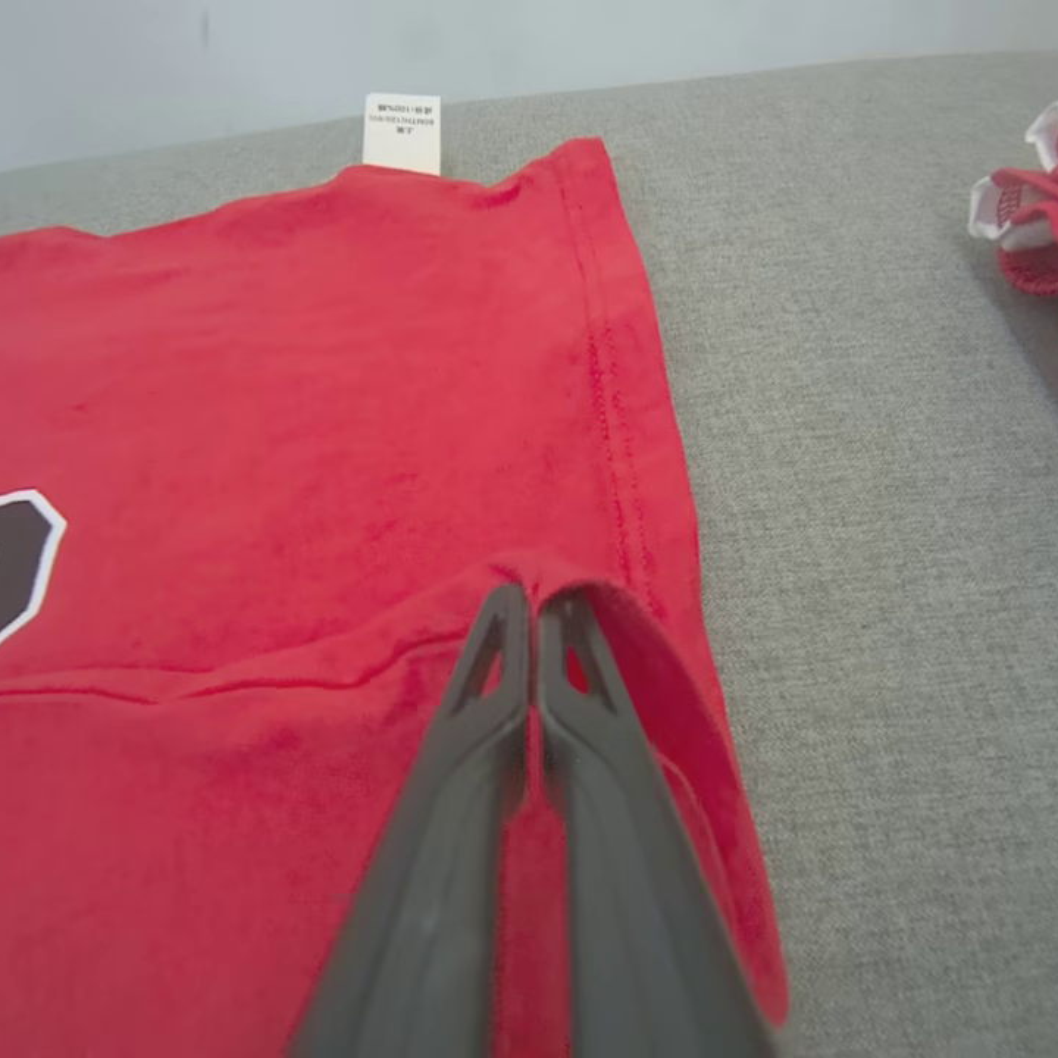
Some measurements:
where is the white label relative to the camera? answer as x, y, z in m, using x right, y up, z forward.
(-0.053, 0.157, 0.239)
